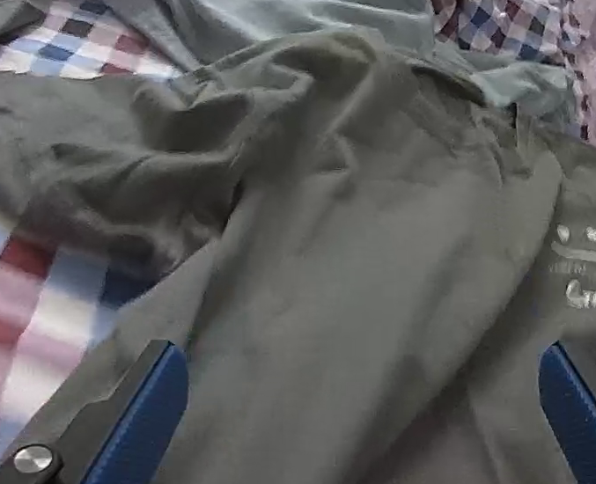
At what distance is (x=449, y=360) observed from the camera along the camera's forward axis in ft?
0.725

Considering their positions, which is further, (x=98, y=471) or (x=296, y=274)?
(x=296, y=274)

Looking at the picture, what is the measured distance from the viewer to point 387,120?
359 mm

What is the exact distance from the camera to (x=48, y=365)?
17.9 cm

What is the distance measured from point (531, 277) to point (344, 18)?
0.285m

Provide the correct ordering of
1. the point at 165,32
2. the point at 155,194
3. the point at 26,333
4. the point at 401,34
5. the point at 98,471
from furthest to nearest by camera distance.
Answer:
the point at 401,34 > the point at 165,32 > the point at 155,194 > the point at 26,333 > the point at 98,471

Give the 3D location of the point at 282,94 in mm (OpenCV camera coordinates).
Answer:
(-11, -91, 329)

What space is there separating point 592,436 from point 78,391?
0.146m

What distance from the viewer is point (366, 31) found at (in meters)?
0.394

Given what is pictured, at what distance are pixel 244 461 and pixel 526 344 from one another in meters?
0.174

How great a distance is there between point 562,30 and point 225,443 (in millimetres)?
771

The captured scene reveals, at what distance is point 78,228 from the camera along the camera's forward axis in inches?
8.80

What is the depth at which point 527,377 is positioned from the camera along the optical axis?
25.4 centimetres

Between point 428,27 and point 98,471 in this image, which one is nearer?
point 98,471

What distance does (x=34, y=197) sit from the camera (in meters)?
0.227

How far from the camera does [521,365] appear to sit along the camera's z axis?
10.25 inches

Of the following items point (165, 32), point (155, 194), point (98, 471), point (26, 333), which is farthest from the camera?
point (165, 32)

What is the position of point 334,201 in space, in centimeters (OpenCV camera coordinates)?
(2.1, -2.3, 31.7)

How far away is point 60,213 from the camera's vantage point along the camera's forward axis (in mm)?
223

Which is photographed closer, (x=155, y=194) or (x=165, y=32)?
(x=155, y=194)

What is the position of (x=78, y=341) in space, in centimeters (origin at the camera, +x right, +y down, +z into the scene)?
(-8.7, 4.0, 19.9)

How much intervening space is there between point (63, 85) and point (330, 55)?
18.7 centimetres

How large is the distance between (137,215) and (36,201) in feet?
0.171
